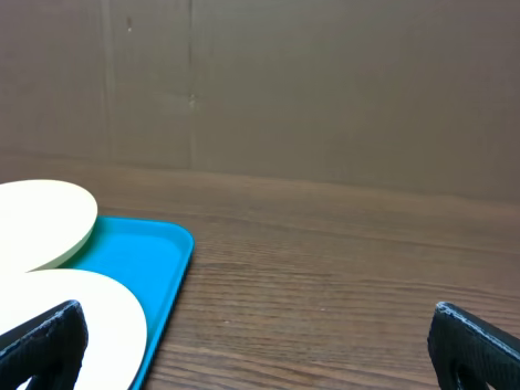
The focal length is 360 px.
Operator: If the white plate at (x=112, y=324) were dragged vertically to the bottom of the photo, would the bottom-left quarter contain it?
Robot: yes
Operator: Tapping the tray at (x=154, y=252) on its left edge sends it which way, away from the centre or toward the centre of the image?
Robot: toward the centre
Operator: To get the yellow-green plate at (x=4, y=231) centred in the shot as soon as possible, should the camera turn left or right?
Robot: left
